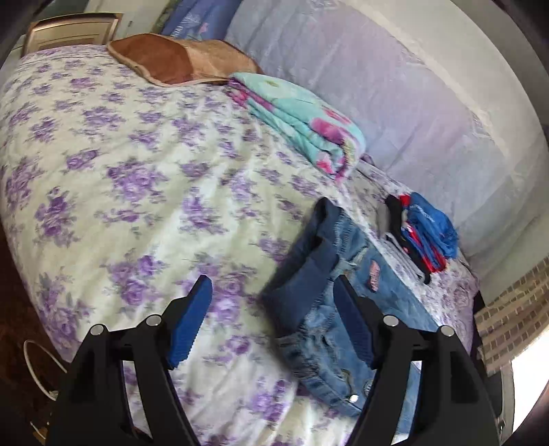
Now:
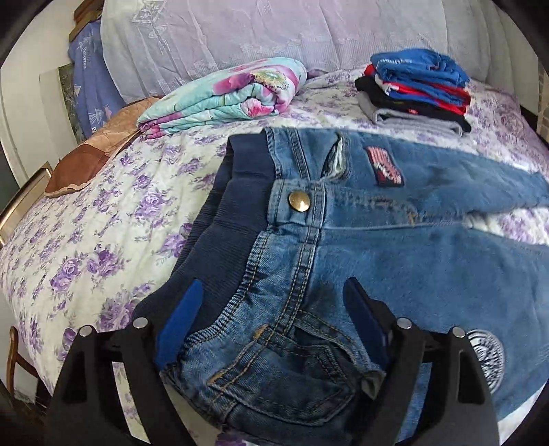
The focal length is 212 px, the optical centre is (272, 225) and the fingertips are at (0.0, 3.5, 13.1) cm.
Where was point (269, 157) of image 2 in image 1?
[334, 229]
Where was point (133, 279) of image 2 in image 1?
[232, 252]
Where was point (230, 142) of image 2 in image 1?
[325, 204]
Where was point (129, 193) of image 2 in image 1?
[216, 150]
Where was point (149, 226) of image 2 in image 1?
[240, 208]
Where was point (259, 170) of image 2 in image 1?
[330, 236]
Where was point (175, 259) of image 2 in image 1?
[274, 264]
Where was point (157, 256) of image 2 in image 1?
[257, 248]
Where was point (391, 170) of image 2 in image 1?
[375, 281]
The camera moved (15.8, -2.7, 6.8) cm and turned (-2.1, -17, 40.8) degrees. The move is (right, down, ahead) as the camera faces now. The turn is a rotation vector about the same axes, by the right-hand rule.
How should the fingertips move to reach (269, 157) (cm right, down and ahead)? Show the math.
Match in image 1: (334, 229)
Lens distortion: small
Without the rotation = (334, 229) rotated by (2.1, 17, -40.8) degrees = (388, 151)
Shift in x = 388 - 269 = 119 px
Pixels from centre = 388 - 272 = 116 px
Depth = (focal length * move right - pixels from centre * move ahead) / shift = (212 * 15.8 - 116 * 6.8) / 119 = (3349.6 - 788.8) / 119 = 2560.8 / 119 = 21.5 cm
Right of the camera ≈ -0.3 cm
Down from the camera ≈ -7.2 cm
Offset = (right, down, depth) - fingertips = (-0.3, -7.2, 21.5) - (0.0, 3.5, 13.1) = (-0.3, -10.7, 8.4) cm
Would closing now pinch that exact spot? no
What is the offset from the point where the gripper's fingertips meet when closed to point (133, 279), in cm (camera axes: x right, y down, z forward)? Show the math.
Match in image 1: (232, 252)
Lens distortion: too large to triangulate
Depth by eye ≈ 14.4 cm
Right of the camera ≈ -11.5 cm
Down from the camera ≈ 4.5 cm
Offset = (right, down, depth) - fingertips = (-11.5, 4.5, 14.4) - (0.0, 3.5, 13.1) = (-11.5, 1.0, 1.3) cm
Would closing now pinch that exact spot? no
